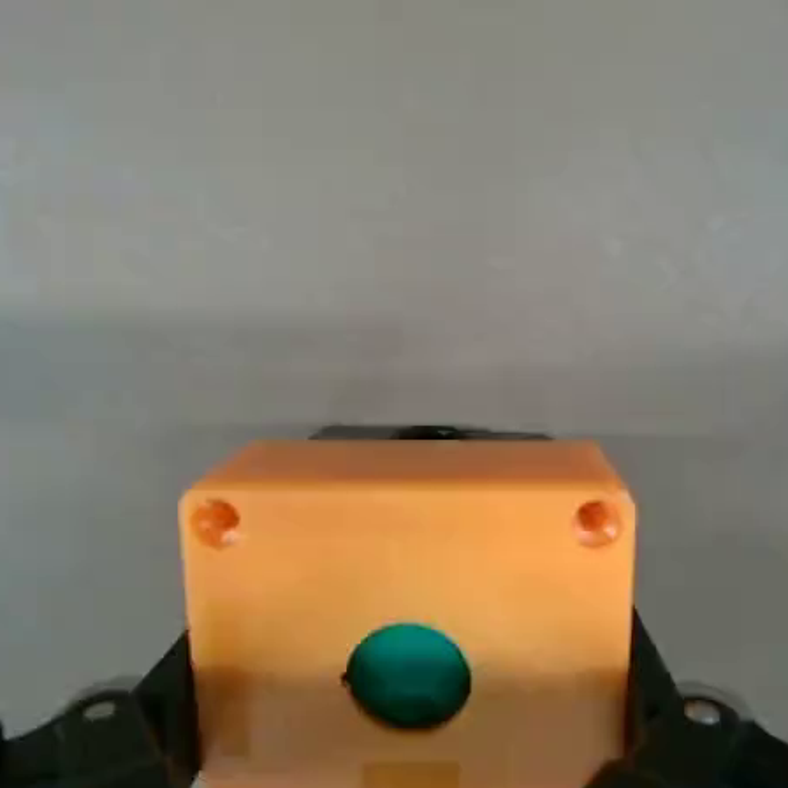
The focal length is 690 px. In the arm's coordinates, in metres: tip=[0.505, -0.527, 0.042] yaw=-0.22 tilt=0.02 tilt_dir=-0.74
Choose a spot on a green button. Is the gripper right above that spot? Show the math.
Green button: pixel (407, 676)
Spot straight below the gripper: (426, 621)
Offset right in the picture ≈ -0.002 m
Offset up in the picture ≈ 0.008 m, after correcting for the viewing angle (in raw pixels, the point is below the landing spot)
Picture right, in the arm's axes = (cos(yaw), sin(yaw)) = (cos(-0.22), sin(-0.22)) = (0.976, -0.218)
Picture up, in the arm's axes = (-sin(yaw), cos(yaw)) = (0.218, 0.976)
Move = offset right × picture right + offset up × picture up = -0.002 × (0.976, -0.218) + 0.008 × (0.218, 0.976) = (0.000, 0.008) m
Goal = tip + move = (0.505, -0.527) + (0.000, 0.008) = (0.505, -0.519) m
Length of the move = √(0.000² + 0.008²) = 0.008 m
Lined up (within 0.02 m)? 0.008 < 0.02, so yes
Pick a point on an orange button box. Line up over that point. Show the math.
Orange button box: pixel (407, 609)
Spot straight below the gripper: (426, 621)
Offset right in the picture ≈ -0.001 m
Offset up in the picture ≈ 0.020 m
Picture right, in the arm's axes = (cos(yaw), sin(yaw)) = (cos(-0.22), sin(-0.22)) = (0.976, -0.218)
Picture up, in the arm's axes = (-sin(yaw), cos(yaw)) = (0.218, 0.976)
Move = offset right × picture right + offset up × picture up = -0.001 × (0.976, -0.218) + 0.020 × (0.218, 0.976) = (0.003, 0.020) m
Goal = tip + move = (0.505, -0.527) + (0.003, 0.020) = (0.508, -0.507) m
Length of the move = √(0.003² + 0.020²) = 0.02022 m
Lined up to begin with (within 0.02 m)? 0.02022 ≥ 0.02, so no
